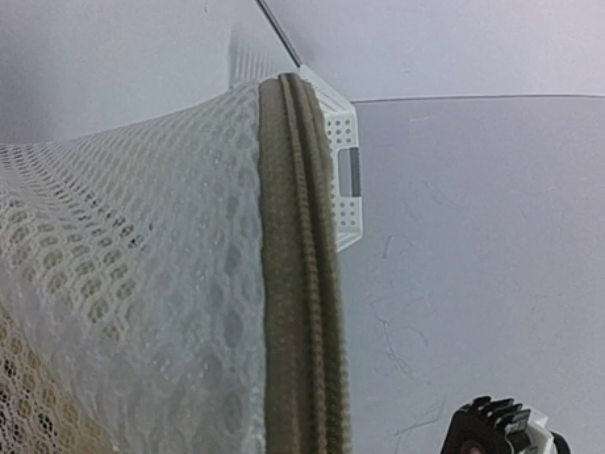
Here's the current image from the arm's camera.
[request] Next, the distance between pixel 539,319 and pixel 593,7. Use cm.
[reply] roughly 53.6 centimeters
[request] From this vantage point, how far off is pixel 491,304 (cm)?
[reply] roughly 74.3 centimeters
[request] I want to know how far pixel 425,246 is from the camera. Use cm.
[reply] roughly 80.0 centimeters
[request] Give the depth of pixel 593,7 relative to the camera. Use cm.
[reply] roughly 53.4 centimeters
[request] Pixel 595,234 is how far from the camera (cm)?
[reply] roughly 71.3 centimeters
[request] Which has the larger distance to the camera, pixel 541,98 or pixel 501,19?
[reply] pixel 541,98
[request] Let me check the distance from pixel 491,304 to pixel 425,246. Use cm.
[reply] roughly 16.0 centimeters
